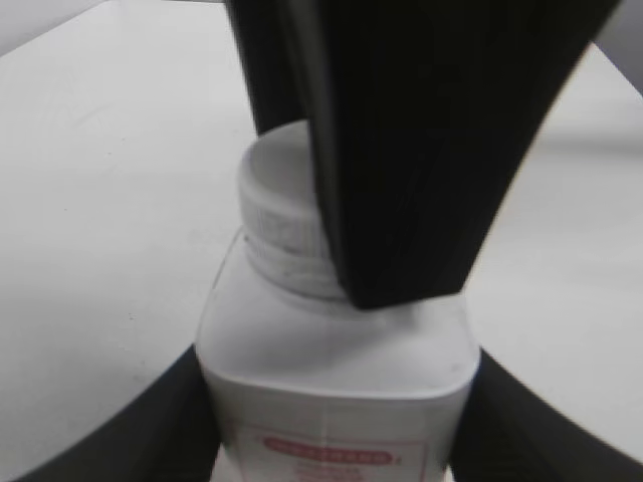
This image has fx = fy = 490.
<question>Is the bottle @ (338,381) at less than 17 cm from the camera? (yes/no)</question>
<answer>Yes.</answer>
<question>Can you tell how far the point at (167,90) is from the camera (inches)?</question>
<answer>16.7</answer>
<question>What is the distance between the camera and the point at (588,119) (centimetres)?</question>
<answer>37.2</answer>
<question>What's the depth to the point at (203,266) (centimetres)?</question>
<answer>25.5</answer>
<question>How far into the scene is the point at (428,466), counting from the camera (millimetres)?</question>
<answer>103</answer>
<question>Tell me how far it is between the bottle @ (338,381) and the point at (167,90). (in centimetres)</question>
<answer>39.0</answer>
